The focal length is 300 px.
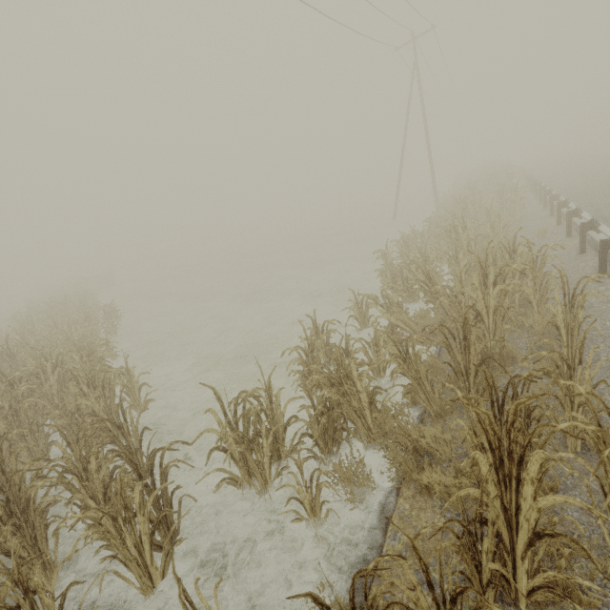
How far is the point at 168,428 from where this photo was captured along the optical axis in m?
6.85

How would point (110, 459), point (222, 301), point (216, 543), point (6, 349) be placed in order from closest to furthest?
1. point (216, 543)
2. point (110, 459)
3. point (6, 349)
4. point (222, 301)

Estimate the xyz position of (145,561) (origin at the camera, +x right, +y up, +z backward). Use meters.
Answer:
(-1.75, -2.81, -3.34)

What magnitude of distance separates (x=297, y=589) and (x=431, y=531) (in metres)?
1.63

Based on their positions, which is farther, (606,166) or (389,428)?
(606,166)

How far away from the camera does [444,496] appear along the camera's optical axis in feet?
10.2

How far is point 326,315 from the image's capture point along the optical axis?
37.6 ft

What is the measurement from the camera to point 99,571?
4.01 metres

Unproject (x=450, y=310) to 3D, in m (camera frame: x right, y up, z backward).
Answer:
(3.24, -0.12, -6.79)

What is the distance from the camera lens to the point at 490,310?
4801mm

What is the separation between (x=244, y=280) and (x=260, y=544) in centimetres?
1920

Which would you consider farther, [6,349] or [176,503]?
[6,349]

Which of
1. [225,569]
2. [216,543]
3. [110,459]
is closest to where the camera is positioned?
[225,569]

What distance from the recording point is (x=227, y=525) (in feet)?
14.1

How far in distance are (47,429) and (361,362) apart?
8183 millimetres

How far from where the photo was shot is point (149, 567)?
337 cm

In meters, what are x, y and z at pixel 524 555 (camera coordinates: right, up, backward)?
(1.53, -1.74, -2.12)

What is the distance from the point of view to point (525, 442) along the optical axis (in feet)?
6.44

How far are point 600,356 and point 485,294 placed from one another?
6.43ft

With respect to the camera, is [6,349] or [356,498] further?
[6,349]
